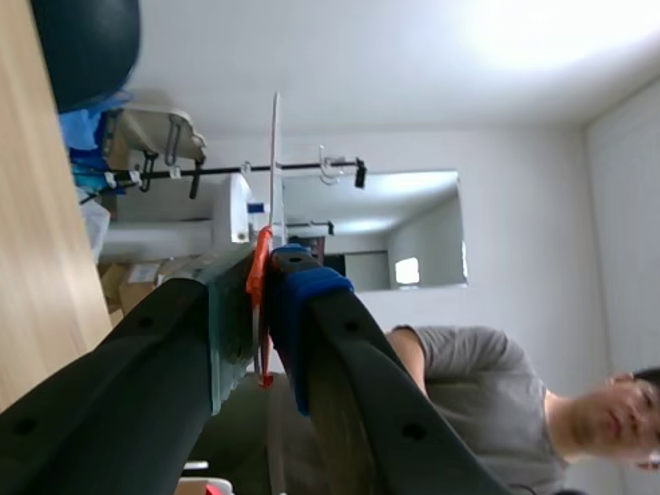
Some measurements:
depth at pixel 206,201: 239 cm.
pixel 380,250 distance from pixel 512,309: 80 cm.
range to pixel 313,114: 231 cm.
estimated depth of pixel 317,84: 203 cm.
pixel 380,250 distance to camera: 301 cm.
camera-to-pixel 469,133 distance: 260 cm.
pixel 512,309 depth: 257 cm.
